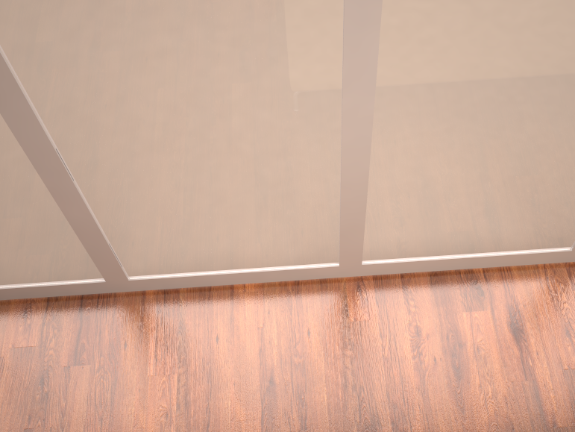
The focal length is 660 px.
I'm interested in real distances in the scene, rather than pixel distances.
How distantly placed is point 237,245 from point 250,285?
13.0 inches

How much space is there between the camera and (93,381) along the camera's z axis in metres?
2.75

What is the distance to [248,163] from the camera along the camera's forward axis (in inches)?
90.1

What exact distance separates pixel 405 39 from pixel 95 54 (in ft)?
2.78

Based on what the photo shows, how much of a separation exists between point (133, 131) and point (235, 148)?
326mm

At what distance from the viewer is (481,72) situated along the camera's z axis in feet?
6.53

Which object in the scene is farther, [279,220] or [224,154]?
[279,220]

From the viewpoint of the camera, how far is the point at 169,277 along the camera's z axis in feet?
9.45

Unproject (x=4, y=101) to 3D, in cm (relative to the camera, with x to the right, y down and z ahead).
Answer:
(-82, -33, 201)

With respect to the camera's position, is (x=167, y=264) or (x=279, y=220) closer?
(x=279, y=220)

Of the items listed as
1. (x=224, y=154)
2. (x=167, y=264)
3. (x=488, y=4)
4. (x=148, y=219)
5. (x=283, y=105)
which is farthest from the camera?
(x=167, y=264)

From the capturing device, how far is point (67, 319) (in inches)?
115

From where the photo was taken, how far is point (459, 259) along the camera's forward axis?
9.37ft

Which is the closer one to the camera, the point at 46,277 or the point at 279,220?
the point at 279,220

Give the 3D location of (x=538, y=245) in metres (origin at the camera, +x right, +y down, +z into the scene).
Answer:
(1.08, 0.13, 2.81)

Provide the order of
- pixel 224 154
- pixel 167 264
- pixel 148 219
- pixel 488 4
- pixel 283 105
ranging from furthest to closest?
pixel 167 264 > pixel 148 219 > pixel 224 154 > pixel 283 105 > pixel 488 4

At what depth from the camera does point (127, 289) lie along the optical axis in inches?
116

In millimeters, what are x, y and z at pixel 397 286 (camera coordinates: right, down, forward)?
(492, 316, 2926)

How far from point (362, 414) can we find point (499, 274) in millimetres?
912

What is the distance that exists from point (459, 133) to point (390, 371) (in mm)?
1053

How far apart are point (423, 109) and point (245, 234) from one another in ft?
2.94

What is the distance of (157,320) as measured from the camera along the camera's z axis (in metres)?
2.90

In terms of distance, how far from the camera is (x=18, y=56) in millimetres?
1886
